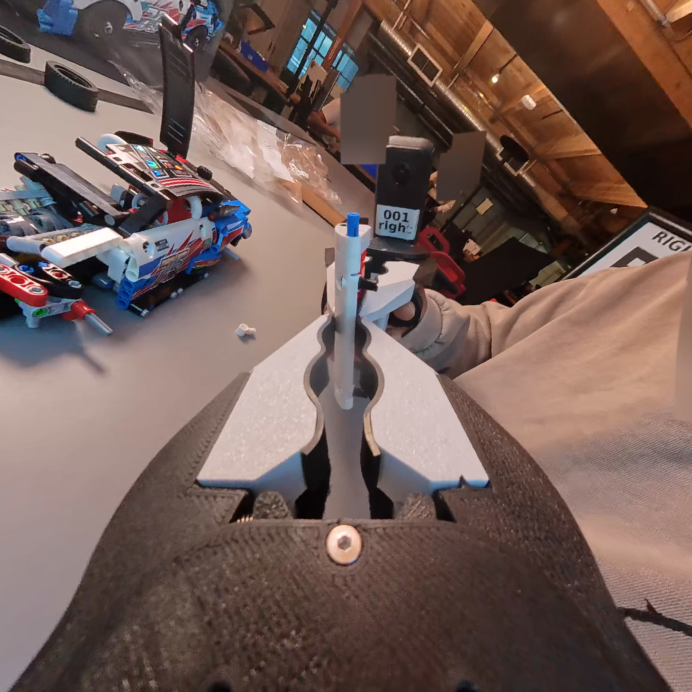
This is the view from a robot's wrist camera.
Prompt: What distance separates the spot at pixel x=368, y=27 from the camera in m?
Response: 4.9 meters

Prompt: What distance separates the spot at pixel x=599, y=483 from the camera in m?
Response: 0.2 meters

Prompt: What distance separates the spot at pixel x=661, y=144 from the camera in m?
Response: 3.0 meters

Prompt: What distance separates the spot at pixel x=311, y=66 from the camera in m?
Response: 4.1 meters

